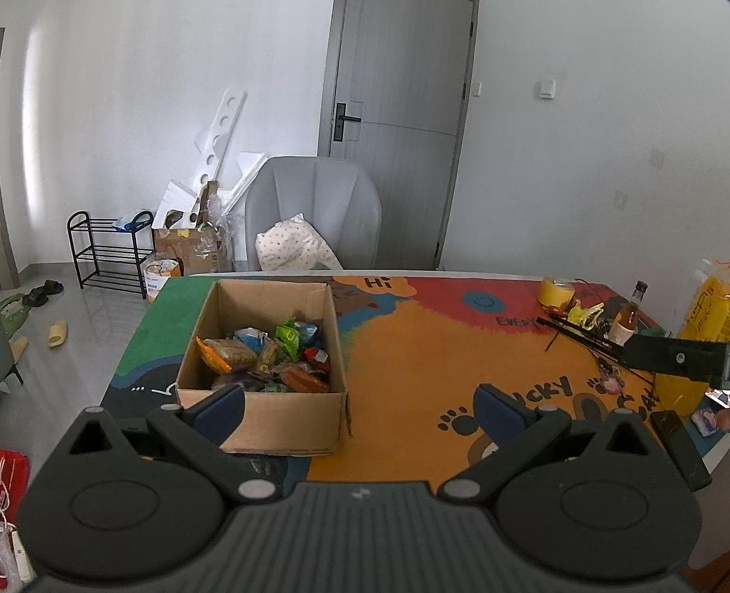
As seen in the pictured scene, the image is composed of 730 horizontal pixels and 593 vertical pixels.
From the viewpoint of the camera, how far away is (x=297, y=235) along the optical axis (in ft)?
3.67

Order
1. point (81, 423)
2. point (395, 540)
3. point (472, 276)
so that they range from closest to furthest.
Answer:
point (395, 540), point (81, 423), point (472, 276)

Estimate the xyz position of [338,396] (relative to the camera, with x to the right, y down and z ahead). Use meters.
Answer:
(-0.022, 0.084, 0.287)

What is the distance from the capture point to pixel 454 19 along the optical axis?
159.5 cm

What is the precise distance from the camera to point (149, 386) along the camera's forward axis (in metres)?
0.38

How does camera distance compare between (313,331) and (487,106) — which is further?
(487,106)

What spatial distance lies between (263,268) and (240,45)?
145.5cm

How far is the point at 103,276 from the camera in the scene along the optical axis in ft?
6.41

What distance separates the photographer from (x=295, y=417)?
0.29 meters

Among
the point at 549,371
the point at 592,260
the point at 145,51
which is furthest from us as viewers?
the point at 145,51

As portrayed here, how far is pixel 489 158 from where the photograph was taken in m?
1.69

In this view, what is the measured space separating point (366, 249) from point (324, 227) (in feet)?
0.57

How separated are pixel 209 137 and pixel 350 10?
110.2cm

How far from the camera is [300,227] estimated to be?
113.2 cm

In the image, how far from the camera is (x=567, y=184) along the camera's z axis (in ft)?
3.67

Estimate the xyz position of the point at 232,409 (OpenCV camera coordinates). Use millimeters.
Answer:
(-50, 42, 120)

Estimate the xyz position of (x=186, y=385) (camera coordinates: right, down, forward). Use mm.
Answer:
(-163, 81, 282)

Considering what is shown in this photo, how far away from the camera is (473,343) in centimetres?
55.4

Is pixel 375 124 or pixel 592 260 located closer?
pixel 592 260

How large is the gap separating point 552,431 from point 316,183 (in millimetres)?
1225

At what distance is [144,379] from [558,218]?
1385 mm

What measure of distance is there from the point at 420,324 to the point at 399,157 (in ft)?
5.53

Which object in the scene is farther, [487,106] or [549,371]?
[487,106]
